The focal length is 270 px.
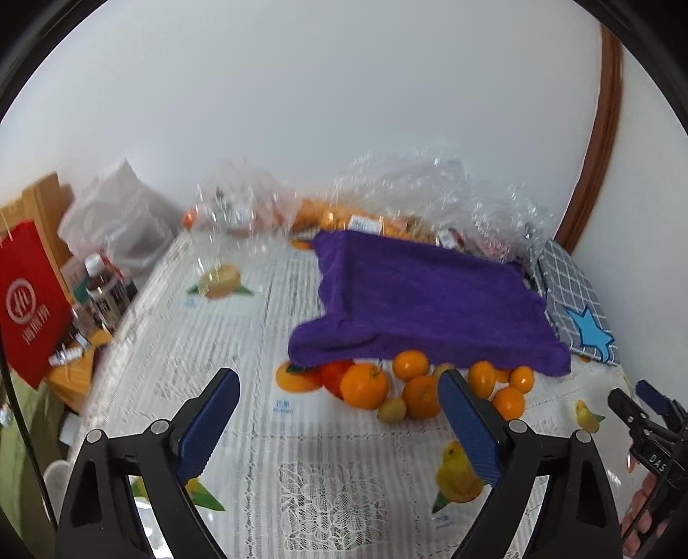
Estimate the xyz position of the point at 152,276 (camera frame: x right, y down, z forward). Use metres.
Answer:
(-0.261, -0.029, 0.303)

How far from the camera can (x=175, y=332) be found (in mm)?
246

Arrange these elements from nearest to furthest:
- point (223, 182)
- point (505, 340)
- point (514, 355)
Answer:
1. point (514, 355)
2. point (505, 340)
3. point (223, 182)

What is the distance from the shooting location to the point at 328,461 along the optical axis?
7.14 inches

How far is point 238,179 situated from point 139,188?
20.5 cm

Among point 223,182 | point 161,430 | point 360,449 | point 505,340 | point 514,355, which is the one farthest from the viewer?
point 223,182

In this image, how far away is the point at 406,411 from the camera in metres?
0.211

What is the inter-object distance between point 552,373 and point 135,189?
2.391 feet

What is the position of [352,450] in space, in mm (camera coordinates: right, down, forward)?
(10, 125, 191)

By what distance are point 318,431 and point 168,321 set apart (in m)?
0.202

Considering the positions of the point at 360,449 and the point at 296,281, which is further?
the point at 296,281

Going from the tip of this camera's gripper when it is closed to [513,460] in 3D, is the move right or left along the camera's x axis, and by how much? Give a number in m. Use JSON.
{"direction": "right", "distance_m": 0.048}

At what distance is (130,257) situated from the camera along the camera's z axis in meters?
0.379

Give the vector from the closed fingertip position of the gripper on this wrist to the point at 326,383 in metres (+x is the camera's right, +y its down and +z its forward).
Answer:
(-0.012, 0.045, 0.106)

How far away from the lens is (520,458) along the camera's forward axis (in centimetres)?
5.1

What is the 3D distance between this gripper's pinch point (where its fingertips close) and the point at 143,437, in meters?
0.096

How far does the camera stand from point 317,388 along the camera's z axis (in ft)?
0.756

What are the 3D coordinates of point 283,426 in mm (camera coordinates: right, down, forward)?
(-47, 107, 198)

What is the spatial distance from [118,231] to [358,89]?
507mm

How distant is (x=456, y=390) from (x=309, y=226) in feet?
1.384

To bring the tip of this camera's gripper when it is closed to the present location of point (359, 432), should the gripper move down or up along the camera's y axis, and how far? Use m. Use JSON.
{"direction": "down", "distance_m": 0.080}

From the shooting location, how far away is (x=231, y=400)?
0.322 feet

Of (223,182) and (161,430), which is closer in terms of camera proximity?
(161,430)

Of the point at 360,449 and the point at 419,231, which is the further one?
the point at 419,231

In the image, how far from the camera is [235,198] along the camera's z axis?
35.7 centimetres

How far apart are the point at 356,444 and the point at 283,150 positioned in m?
0.494

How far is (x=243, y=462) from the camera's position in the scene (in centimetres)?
16.7
